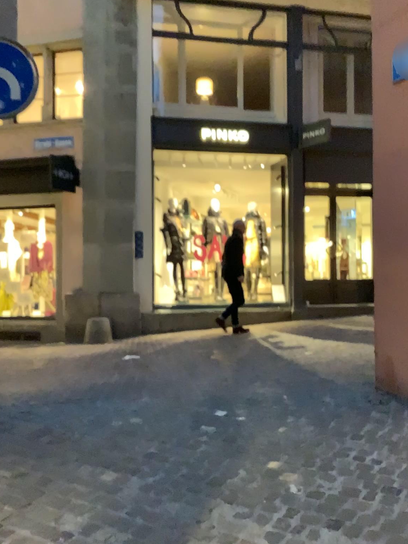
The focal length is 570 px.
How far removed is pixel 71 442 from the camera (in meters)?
3.58

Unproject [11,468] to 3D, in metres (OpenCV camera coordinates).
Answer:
(-1.10, 1.12, 3.24)

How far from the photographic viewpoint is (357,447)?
3284mm

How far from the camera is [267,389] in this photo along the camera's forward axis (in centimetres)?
470

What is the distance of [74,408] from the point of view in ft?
14.0

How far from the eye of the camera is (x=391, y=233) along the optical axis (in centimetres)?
427

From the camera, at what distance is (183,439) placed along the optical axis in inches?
140

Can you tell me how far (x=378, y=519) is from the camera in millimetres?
2475

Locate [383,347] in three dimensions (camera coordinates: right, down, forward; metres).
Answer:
(1.40, 0.59, 4.39)

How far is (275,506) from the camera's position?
265cm

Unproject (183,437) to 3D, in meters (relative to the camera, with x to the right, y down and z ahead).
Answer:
(-0.13, 1.05, 3.59)

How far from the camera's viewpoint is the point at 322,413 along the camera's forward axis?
4006 mm
